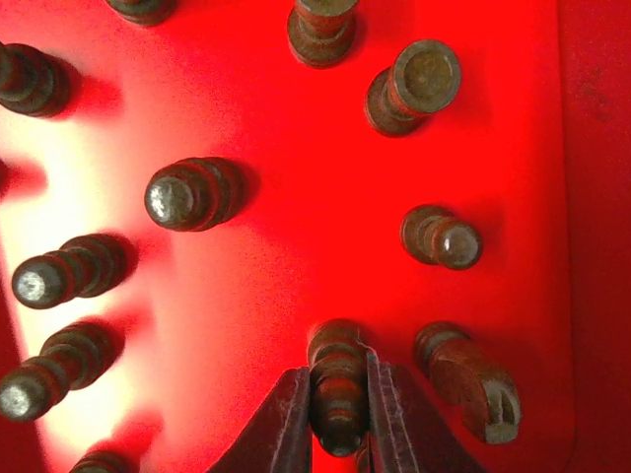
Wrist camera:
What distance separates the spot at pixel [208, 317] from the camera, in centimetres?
Approximately 11.6 cm.
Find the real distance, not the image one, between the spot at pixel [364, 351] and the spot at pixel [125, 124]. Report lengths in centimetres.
Looks like 8.2 cm.
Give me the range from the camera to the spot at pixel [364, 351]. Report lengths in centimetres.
Roughly 10.0 cm.
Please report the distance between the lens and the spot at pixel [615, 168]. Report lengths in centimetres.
The spot at pixel [615, 168] sits about 9.3 cm away.
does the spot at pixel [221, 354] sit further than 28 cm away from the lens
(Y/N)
N
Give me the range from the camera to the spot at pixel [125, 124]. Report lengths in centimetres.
Estimated at 11.0 cm.
